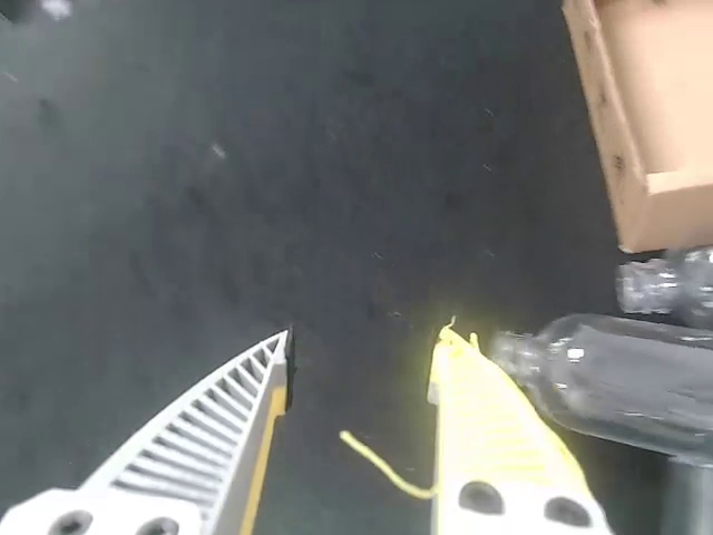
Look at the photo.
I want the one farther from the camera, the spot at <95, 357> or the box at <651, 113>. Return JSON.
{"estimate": "spot at <95, 357>"}

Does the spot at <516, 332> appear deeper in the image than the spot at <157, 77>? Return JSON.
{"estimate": false}

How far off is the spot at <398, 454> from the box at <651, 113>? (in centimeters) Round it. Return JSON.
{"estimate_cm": 20}

